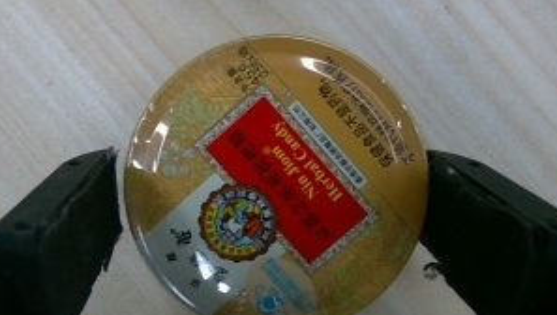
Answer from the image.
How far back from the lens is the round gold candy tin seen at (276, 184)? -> 8.9 cm
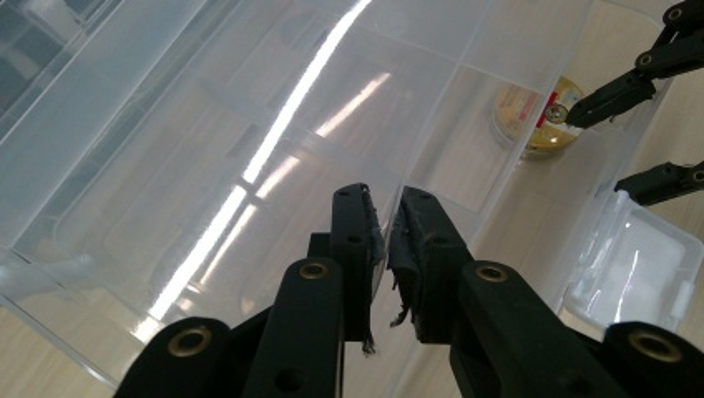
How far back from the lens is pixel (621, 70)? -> 31.5 cm
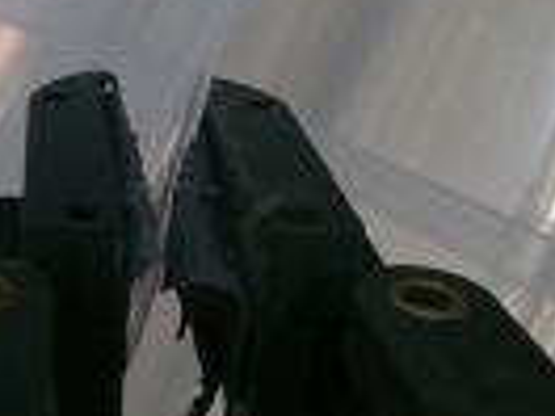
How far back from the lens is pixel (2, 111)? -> 27.9 cm
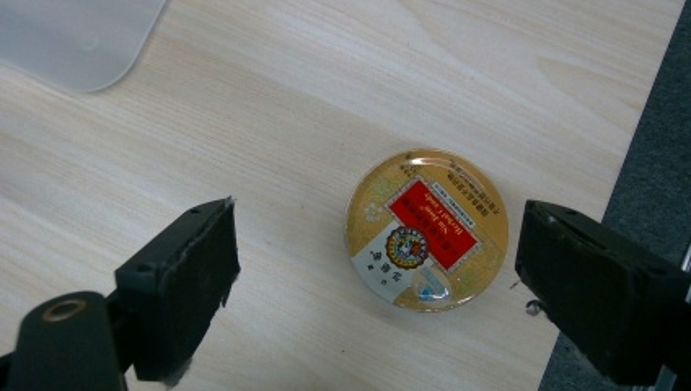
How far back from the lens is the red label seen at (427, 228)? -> 15.1 cm
